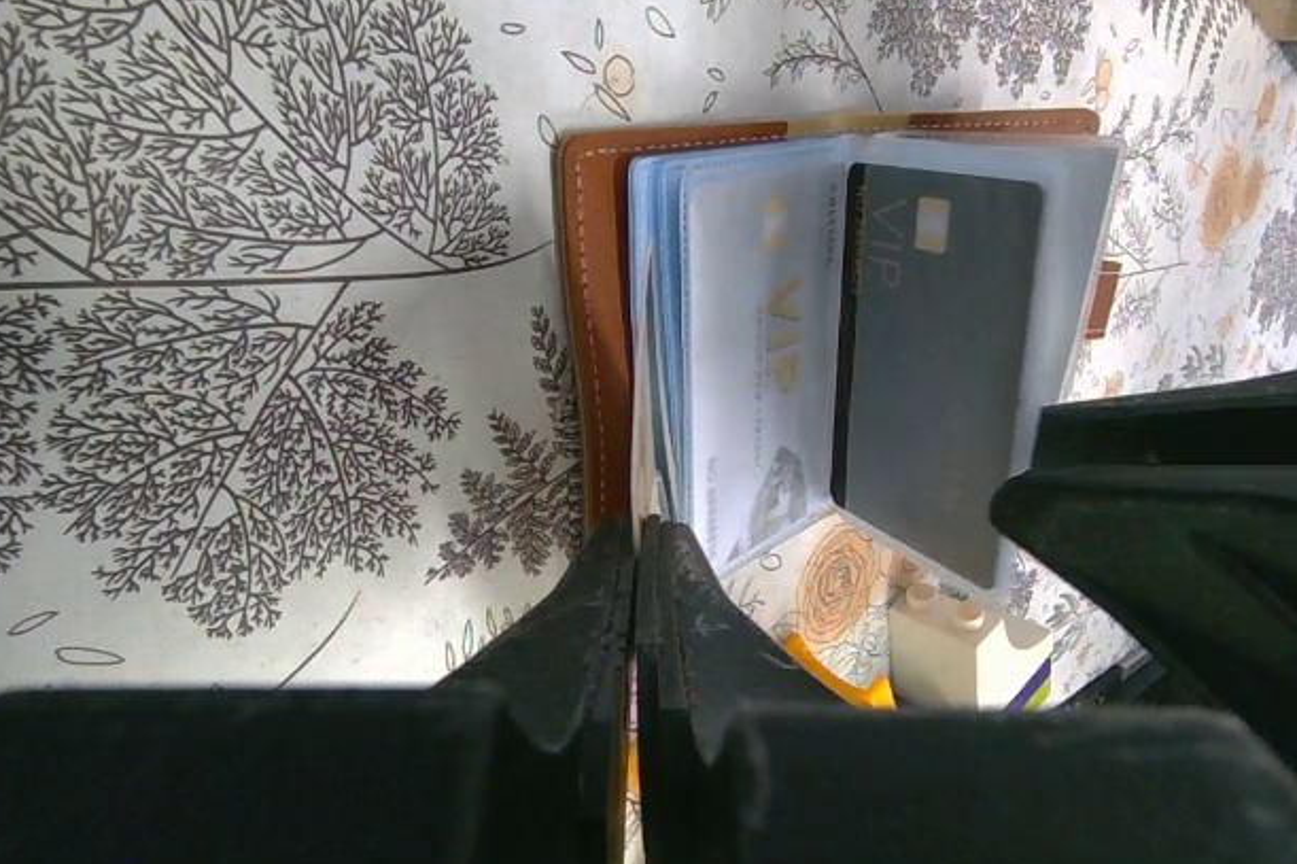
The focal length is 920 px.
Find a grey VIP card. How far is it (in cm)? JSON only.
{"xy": [941, 226], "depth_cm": 18.9}
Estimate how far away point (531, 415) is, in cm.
17.6
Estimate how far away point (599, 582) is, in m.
0.109
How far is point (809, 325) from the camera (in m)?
0.210
